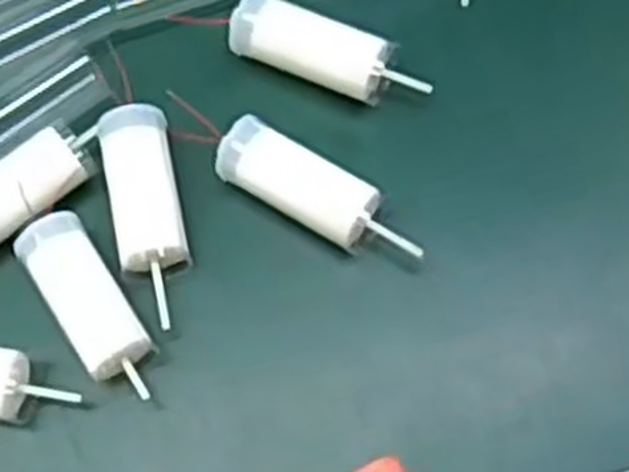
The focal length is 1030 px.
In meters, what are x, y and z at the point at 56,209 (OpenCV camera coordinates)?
(-0.077, -0.008, 0.309)

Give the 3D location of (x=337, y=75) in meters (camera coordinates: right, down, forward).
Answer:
(0.007, -0.050, 0.319)

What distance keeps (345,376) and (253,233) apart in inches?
2.08

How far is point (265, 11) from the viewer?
32.1 cm

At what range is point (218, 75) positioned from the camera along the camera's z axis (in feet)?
1.099

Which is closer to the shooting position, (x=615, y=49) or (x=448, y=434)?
(x=448, y=434)

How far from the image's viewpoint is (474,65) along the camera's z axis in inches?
13.15

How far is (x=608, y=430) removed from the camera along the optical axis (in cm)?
29.2

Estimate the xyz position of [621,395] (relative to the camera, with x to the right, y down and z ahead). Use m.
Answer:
(0.088, 0.046, 0.294)

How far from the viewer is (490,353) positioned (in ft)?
0.988

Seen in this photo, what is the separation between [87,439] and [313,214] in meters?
0.092

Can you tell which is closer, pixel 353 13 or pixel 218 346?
pixel 218 346

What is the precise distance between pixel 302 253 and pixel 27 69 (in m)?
0.105

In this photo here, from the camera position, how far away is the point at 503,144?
12.74 inches

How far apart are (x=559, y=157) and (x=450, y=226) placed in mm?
42

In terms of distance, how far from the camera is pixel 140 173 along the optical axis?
311 mm

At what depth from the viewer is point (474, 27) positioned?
33.8 centimetres

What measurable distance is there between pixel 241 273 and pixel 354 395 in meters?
0.051

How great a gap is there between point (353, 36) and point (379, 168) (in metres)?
0.042

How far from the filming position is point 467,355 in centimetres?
30.1

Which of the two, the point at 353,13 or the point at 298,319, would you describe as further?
the point at 353,13
